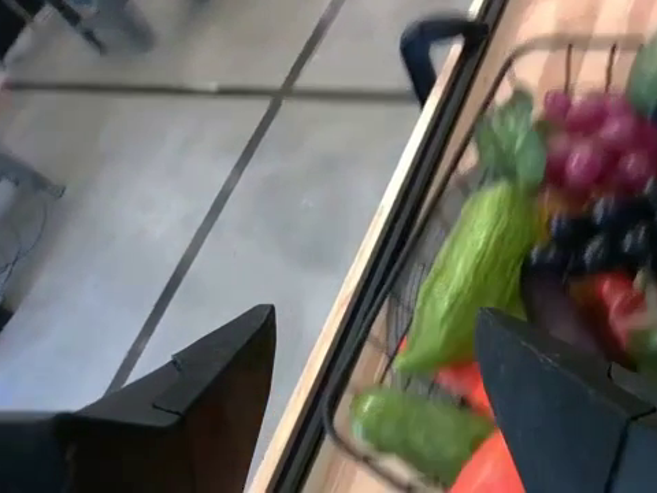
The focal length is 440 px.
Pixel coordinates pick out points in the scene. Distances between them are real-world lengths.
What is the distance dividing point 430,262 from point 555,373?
309 millimetres

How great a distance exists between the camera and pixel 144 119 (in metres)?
2.631

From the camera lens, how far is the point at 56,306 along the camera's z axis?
2154mm

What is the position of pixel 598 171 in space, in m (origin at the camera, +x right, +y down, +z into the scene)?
(0.146, -0.040, 0.233)

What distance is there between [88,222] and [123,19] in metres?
1.636

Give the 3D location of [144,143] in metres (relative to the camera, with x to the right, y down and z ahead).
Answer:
(-1.026, -0.577, 2.511)

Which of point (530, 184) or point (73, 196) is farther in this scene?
point (73, 196)

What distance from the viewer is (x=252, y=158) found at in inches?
79.05

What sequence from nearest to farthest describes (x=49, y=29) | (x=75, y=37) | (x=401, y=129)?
(x=401, y=129), (x=75, y=37), (x=49, y=29)

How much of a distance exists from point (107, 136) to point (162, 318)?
4.991 ft

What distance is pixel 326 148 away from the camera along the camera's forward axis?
1809 mm

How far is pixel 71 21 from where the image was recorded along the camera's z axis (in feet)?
10.935

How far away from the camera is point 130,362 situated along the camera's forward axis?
175.4cm

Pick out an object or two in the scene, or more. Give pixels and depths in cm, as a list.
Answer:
- green cucumber (471, 274): 23.8 cm

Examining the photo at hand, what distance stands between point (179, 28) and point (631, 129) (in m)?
3.321

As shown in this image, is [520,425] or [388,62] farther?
[388,62]

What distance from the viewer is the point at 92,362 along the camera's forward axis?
6.097 ft

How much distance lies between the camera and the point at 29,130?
3.314 metres
